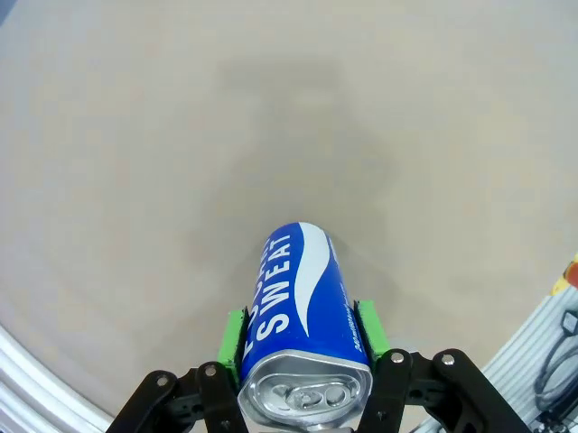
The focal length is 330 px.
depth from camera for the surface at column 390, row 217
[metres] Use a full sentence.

The distance from the camera to the surface at column 390, row 217 is 0.237 m.

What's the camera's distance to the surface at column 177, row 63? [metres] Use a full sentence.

Looking through the camera, the surface at column 177, row 63 is about 0.194 m away.

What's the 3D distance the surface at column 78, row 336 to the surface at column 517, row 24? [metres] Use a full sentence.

The Euclidean distance from the surface at column 78, row 336 to the surface at column 517, row 24 measures 0.490 m.

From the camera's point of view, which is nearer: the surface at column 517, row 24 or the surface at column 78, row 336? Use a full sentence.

Looking at the surface at column 517, row 24 and the surface at column 78, row 336, the camera sits closer to the surface at column 517, row 24.

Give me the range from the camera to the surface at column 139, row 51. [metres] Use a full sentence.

In camera coordinates, the surface at column 139, row 51 has a depth of 0.189 m.

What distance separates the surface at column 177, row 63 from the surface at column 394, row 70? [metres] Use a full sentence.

Taking depth into account, the surface at column 177, row 63 and the surface at column 394, row 70 are 0.152 m apart.

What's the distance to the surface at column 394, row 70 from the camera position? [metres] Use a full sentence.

The distance between the lens and the surface at column 394, row 70 is 0.206 m.

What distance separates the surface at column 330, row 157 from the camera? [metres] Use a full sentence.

Along the camera's viewing axis, the surface at column 330, row 157 is 0.221 m out.

